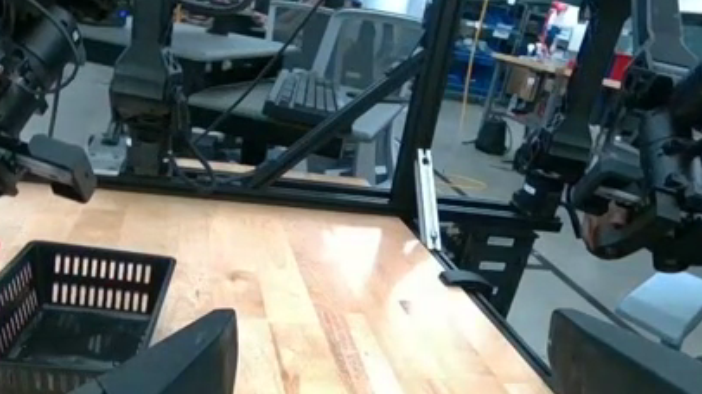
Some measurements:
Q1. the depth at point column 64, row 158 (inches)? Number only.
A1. 14.7

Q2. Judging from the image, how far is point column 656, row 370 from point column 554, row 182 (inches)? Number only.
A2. 33.3

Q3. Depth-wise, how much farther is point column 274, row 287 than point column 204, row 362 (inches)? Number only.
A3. 18.2

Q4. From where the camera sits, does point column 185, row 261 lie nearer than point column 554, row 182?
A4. Yes

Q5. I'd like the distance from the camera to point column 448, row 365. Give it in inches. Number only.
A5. 18.7

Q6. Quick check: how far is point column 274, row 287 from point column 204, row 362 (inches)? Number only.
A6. 18.5

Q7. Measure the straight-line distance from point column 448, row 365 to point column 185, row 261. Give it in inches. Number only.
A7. 10.9

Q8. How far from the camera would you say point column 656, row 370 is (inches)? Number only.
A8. 3.0

